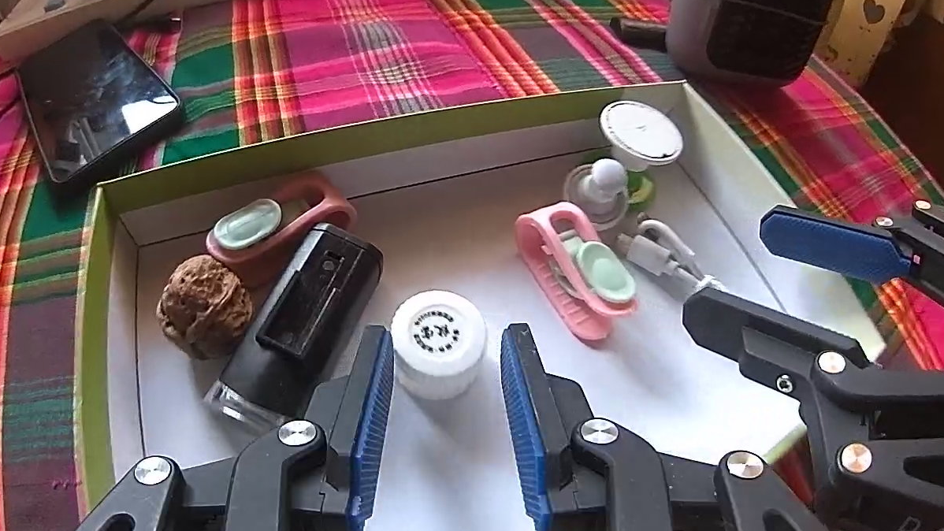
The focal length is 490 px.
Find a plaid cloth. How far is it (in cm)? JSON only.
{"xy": [407, 29], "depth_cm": 26.9}
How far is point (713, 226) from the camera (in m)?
0.192
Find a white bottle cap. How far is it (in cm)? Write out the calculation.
Location: (439, 340)
Edge pixels: (434, 290), (445, 401)
Apparent size = sqrt((445 - 434)**2 + (401 - 290)**2) = 112 px
True size ~ 3.2 cm
Depth = focal length * true size / apparent size = 490 * 3.2 / 112 = 14.0 cm
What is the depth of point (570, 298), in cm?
16.1
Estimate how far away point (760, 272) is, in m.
0.177
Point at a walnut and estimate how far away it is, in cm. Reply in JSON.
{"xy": [204, 306], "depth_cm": 12.0}
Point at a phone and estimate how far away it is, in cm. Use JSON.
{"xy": [96, 100], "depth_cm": 20.1}
